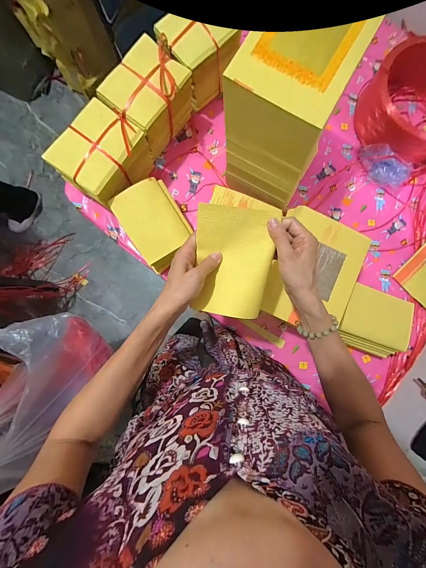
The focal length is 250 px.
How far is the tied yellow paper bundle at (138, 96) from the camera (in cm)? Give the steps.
Endpoints: (115, 66), (184, 126)
Actual size ≈ 21.4 cm
Apparent size = √((184 − 115)² + (126 − 66)²) = 91 px
Distance from the camera = focal length × actual size / apparent size = 250 × 21.4 / 91 = 58.8 cm
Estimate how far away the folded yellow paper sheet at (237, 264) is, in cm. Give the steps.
Endpoints: (240, 208), (222, 316)
Actual size ≈ 16.3 cm
Apparent size = √((240 − 222)² + (316 − 208)²) = 109 px
Distance from the camera = focal length × actual size / apparent size = 250 × 16.3 / 109 = 37.4 cm
